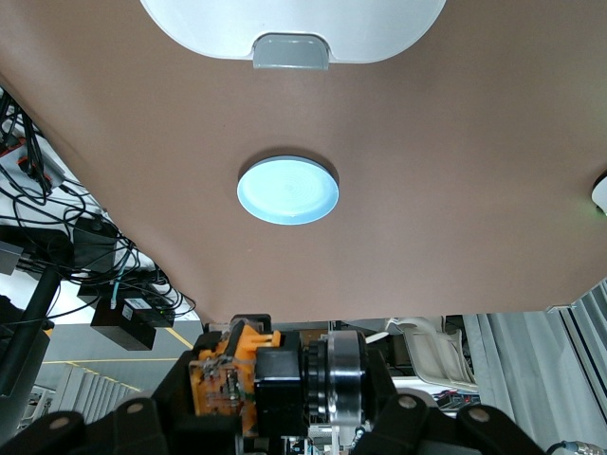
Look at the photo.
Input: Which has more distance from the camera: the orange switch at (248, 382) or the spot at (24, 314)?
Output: The spot at (24, 314)
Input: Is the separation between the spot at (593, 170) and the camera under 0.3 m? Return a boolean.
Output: False
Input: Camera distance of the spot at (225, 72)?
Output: 0.487 m
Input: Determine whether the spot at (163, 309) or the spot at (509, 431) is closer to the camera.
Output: The spot at (509, 431)
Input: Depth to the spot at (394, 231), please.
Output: 0.792 m
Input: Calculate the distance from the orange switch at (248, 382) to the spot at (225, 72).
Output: 0.449 m
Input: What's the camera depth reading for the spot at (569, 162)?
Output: 0.614 m
